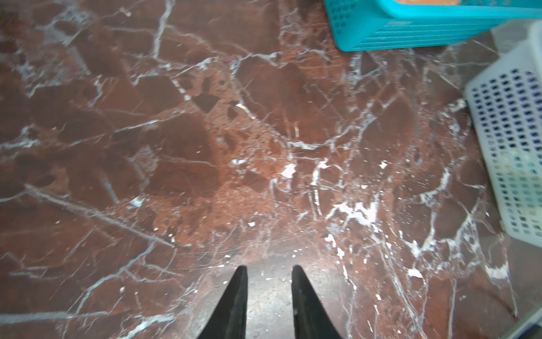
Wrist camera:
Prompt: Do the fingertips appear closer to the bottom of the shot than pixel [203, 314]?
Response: No.

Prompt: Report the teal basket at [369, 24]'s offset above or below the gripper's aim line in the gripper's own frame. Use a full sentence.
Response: In the tool frame, the up-or-down offset from the tool line to the teal basket is 13.1 cm up.

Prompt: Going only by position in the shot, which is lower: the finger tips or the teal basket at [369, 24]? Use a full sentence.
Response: The finger tips are lower in the shot.

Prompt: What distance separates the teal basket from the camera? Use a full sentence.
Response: Measured from the camera, the teal basket is 23.0 cm away.

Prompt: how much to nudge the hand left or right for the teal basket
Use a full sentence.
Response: The horizontal offset in the image from the tool tip to the teal basket is 12.5 cm to the right.

